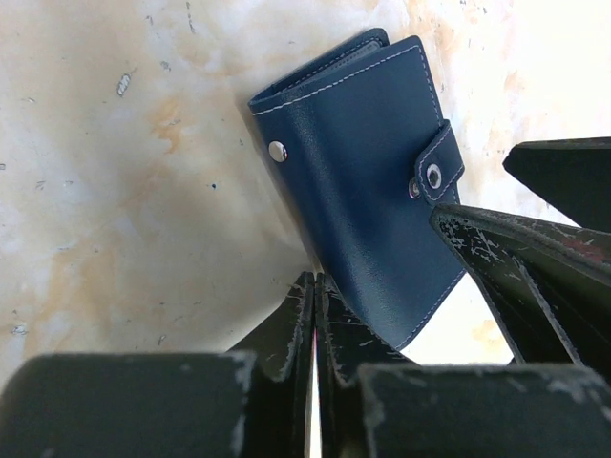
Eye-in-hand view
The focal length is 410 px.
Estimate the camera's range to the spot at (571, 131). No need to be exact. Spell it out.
Twenty-nine centimetres
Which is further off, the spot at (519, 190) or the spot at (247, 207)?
The spot at (519, 190)
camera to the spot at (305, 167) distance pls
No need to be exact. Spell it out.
Thirteen centimetres
